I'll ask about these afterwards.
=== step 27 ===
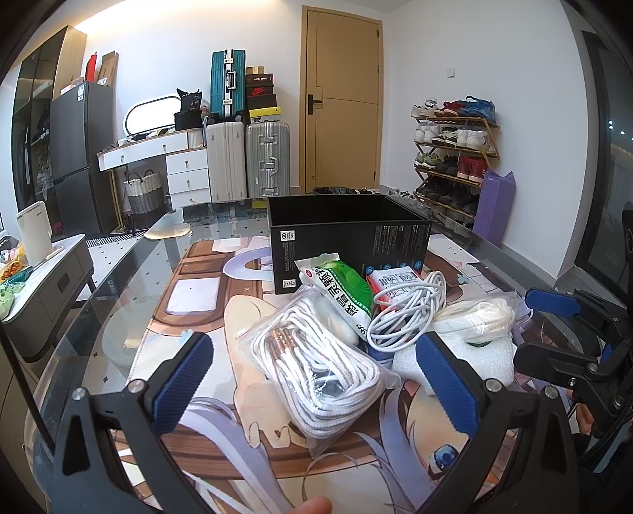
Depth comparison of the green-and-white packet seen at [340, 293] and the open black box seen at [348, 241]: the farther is the open black box.
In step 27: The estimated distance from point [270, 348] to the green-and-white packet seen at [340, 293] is 3 in.
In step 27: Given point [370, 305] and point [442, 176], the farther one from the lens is point [442, 176].
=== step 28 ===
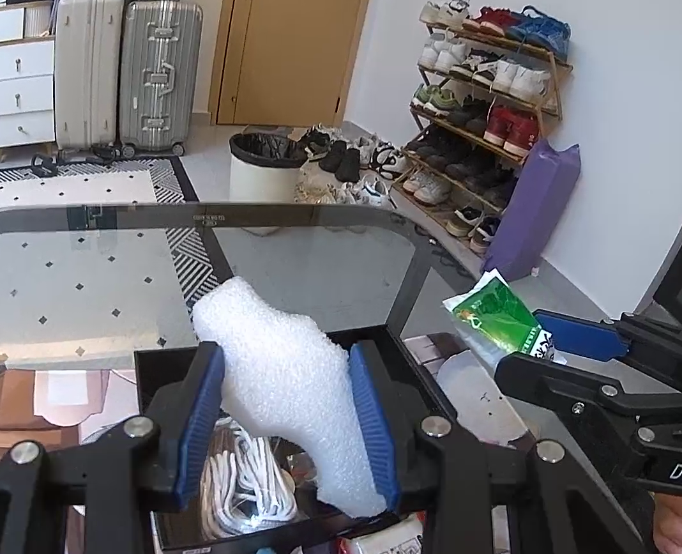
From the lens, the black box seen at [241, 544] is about 6 in away.
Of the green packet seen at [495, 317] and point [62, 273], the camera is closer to the green packet seen at [495, 317].
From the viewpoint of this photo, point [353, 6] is 81 in away.
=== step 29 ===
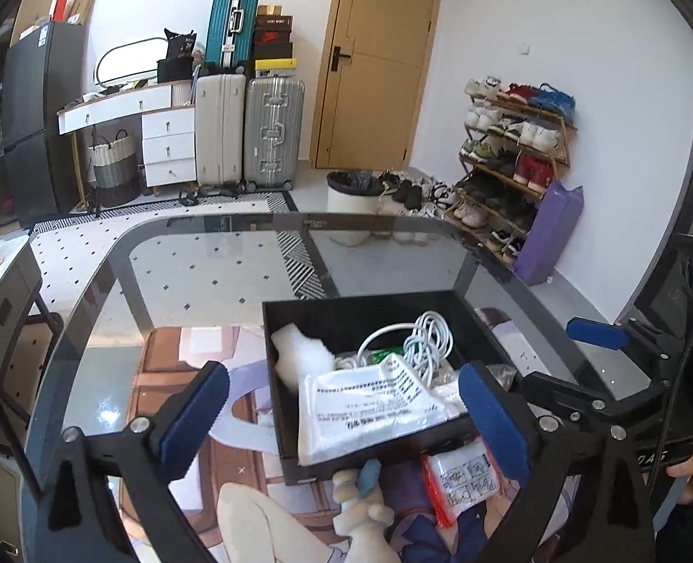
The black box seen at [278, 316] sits 8 in from the camera.
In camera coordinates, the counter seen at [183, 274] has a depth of 13 in.
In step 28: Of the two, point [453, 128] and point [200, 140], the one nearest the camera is point [453, 128].
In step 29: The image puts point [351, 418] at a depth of 5 in.
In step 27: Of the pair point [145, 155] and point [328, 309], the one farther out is point [145, 155].
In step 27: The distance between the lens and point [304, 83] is 75 in.
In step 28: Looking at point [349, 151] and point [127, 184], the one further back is point [349, 151].
